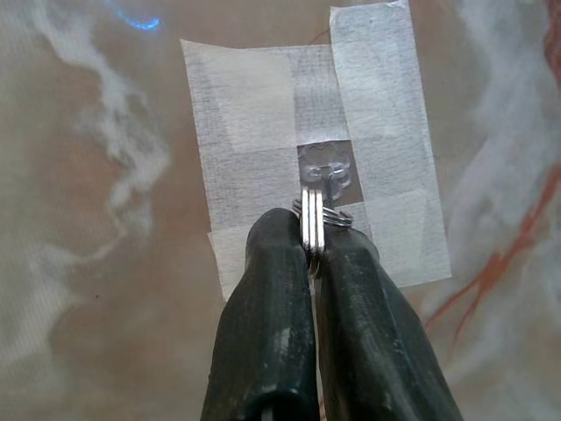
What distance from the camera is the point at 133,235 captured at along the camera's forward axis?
12.4cm

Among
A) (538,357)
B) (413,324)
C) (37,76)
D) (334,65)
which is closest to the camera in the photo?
(413,324)

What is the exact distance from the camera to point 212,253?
5.19 inches

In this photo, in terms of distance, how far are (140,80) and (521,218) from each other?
0.569 ft

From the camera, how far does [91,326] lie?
12.6 cm

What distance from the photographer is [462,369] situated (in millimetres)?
173

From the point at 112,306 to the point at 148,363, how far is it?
0.027 meters

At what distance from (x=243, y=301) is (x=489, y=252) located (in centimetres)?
14.3

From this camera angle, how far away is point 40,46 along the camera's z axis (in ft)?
0.355

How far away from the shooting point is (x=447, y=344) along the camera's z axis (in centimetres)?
16.8

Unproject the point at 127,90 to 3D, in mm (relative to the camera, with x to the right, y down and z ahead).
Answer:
(-51, -38, 116)

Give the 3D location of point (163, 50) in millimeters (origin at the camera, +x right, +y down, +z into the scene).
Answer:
(-40, -51, 117)

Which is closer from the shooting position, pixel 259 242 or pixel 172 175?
pixel 259 242

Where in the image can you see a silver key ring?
(313, 225)

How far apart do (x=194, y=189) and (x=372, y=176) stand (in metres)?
0.070

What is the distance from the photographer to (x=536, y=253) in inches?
6.76

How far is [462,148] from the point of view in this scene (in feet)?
0.494

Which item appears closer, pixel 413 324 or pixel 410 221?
pixel 413 324
